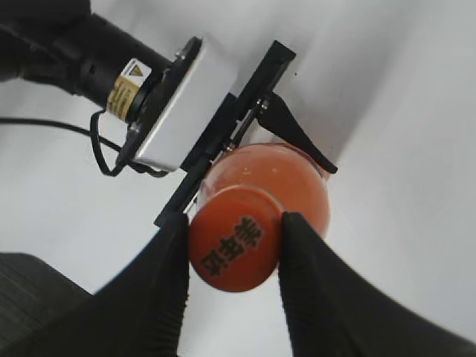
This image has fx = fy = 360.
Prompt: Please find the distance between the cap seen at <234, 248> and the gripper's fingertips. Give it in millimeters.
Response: around 8mm

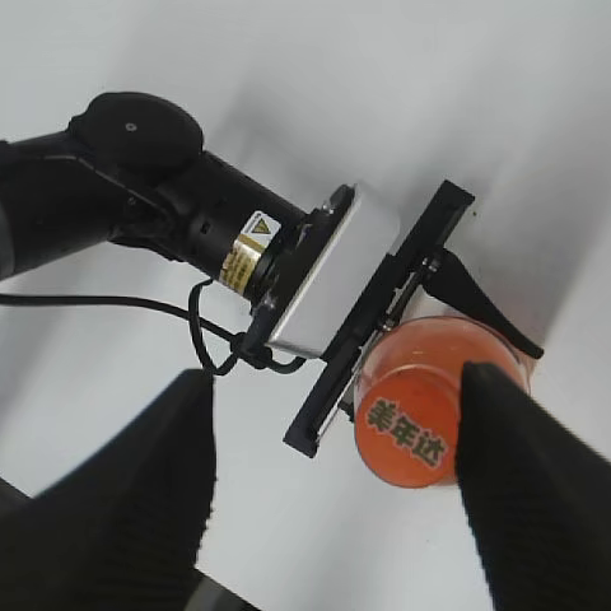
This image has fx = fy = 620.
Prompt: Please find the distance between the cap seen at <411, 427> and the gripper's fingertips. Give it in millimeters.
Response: around 82mm

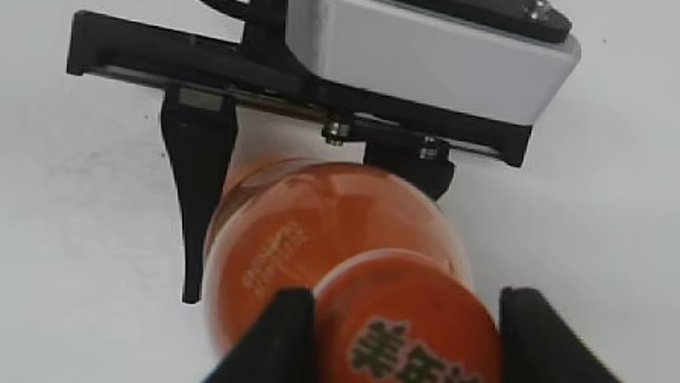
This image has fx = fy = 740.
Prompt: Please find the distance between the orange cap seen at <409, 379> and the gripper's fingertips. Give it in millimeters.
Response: around 13mm

